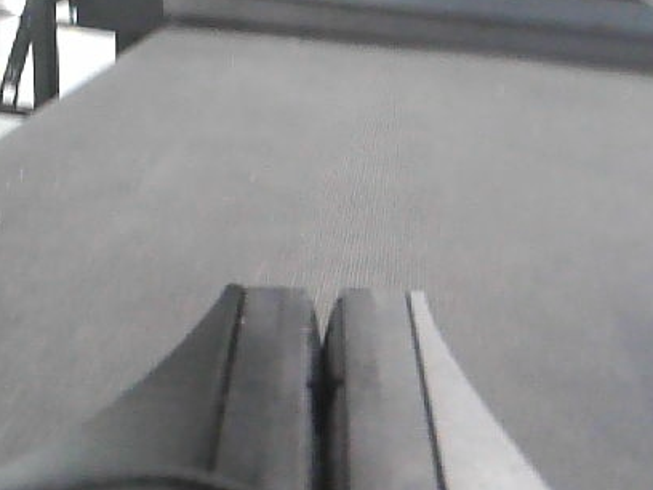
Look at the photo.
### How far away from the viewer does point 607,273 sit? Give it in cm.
49.6 cm.

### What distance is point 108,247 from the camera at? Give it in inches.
18.3 in.

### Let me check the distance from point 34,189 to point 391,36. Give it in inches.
23.9 in.

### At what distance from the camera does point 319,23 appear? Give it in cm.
101.8 cm.

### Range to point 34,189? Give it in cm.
53.6 cm.

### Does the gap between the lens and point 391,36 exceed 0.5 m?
Yes.

